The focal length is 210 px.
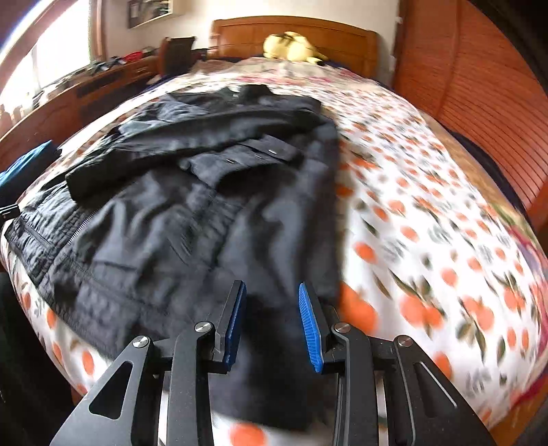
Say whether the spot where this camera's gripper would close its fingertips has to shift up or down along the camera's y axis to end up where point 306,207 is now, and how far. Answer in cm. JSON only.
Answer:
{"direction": "up", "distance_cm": 5.9}

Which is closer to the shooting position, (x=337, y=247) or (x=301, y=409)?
(x=301, y=409)

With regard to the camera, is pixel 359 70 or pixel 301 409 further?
pixel 359 70

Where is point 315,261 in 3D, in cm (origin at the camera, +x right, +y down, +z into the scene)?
(3.3, 2.1, 15.6)

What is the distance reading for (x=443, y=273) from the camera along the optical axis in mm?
151

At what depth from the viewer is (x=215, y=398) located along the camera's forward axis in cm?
8.7

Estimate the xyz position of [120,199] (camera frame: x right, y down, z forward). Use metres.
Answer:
(-0.172, -0.038, 0.199)

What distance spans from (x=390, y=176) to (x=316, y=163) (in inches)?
4.73

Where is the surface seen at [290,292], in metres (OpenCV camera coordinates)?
(0.012, 0.039, 0.135)

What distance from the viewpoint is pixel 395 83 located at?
1.051 meters

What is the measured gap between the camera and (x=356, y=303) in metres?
0.138

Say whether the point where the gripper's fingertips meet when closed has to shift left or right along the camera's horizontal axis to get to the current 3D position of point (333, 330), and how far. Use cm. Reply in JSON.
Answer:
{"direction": "right", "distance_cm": 2.3}

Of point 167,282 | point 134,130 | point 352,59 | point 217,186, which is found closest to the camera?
point 167,282

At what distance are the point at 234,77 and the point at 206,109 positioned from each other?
0.637 m

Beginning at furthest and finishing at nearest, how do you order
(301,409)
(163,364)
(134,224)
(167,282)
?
(134,224), (167,282), (301,409), (163,364)

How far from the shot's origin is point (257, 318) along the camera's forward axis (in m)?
0.121

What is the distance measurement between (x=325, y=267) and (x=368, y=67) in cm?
186.2

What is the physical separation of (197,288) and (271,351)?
0.064 m

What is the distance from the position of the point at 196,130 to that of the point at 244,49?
168.1 centimetres

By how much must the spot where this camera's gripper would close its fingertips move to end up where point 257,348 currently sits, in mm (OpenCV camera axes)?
(-9, 28, -21)

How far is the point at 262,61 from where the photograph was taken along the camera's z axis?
44.68 inches

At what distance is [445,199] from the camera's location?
23.8 centimetres

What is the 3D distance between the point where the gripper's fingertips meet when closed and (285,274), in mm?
18

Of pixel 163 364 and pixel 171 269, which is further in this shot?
pixel 171 269

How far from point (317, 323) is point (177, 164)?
0.849ft

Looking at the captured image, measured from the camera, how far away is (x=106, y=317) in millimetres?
111

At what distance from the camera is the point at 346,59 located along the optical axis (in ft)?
3.943
